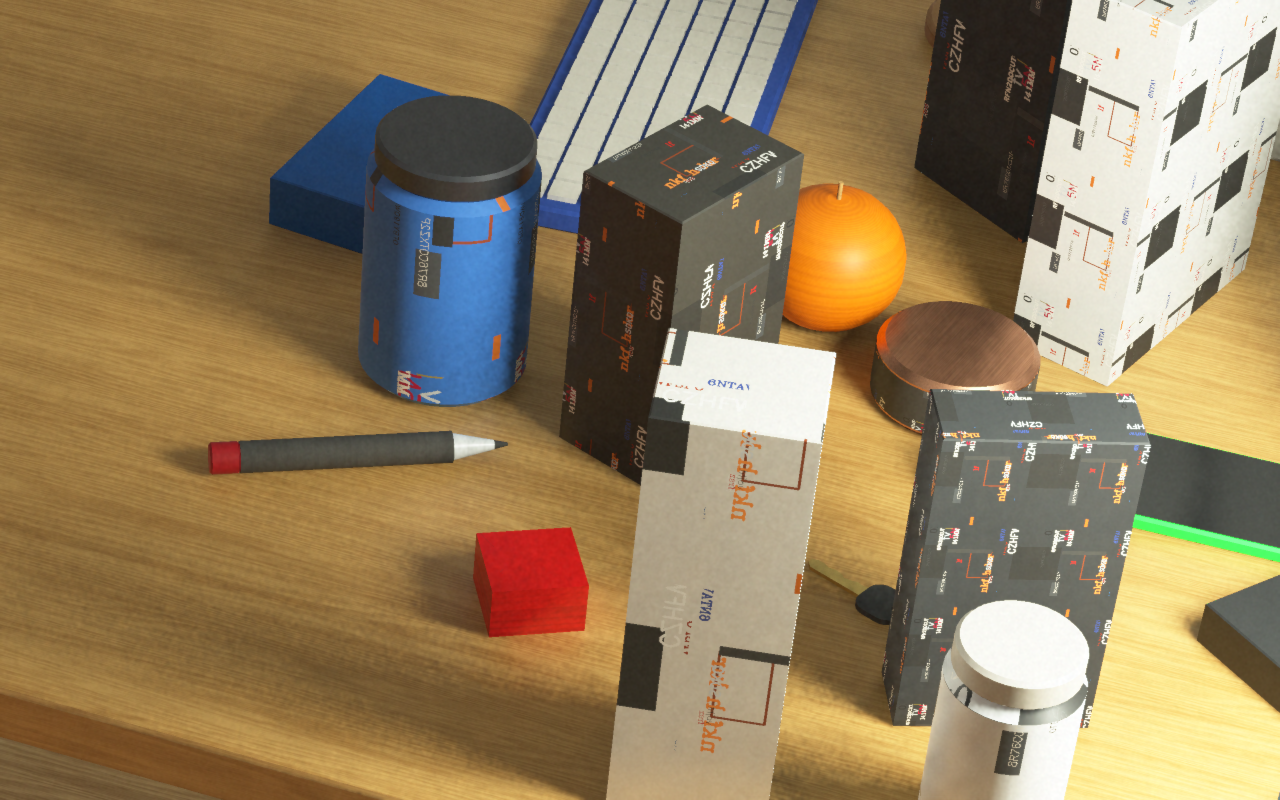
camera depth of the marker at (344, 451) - 1.64 m
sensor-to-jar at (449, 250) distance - 1.63 m
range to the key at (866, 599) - 1.60 m
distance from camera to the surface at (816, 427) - 1.35 m
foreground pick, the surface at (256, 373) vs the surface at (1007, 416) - the surface at (1007, 416)
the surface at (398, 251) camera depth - 1.64 m
